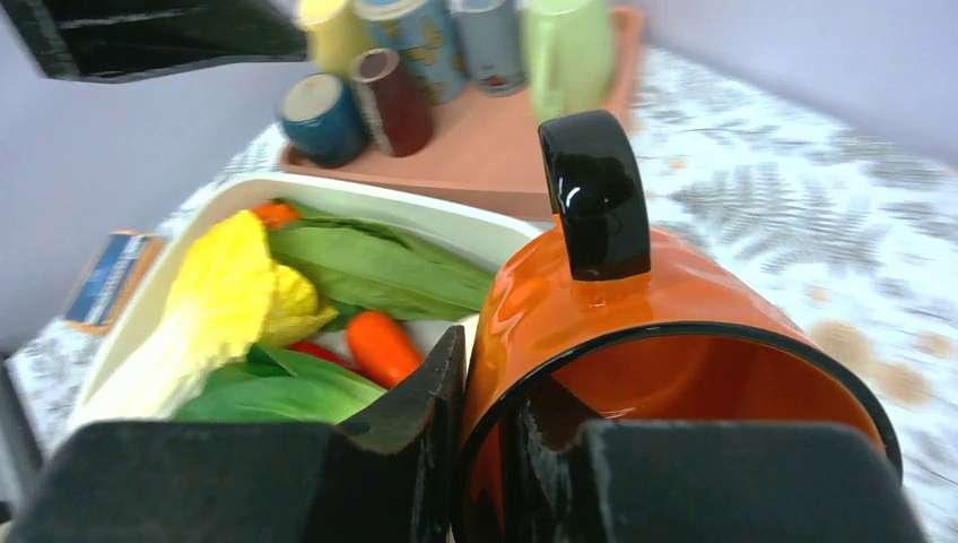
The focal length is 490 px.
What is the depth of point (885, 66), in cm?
36.4
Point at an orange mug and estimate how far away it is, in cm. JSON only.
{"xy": [620, 319], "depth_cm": 8.8}
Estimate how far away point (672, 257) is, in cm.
11.0
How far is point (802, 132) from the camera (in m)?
0.418
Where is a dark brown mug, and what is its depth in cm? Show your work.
Pixel: (393, 106)
Edges: (366, 52), (416, 152)
Size in the image = √((416 − 366)² + (152 − 52)²) = 112 px
Actual size ≈ 9.9 cm
Distance from the camera = focal length × actual size / size in the image = 490 × 9.9 / 112 = 43.3 cm
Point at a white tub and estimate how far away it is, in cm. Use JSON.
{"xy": [480, 234], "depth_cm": 37.7}
